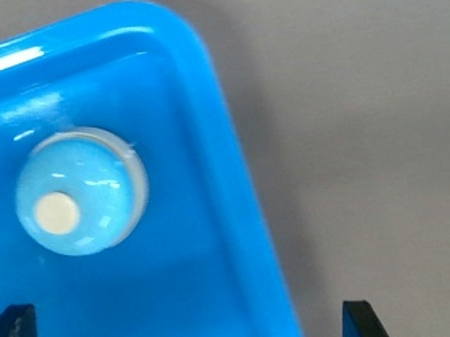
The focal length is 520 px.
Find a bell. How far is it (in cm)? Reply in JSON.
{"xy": [77, 194], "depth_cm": 23.6}
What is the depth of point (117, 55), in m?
0.255
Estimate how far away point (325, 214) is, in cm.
26.7
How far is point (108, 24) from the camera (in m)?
0.227
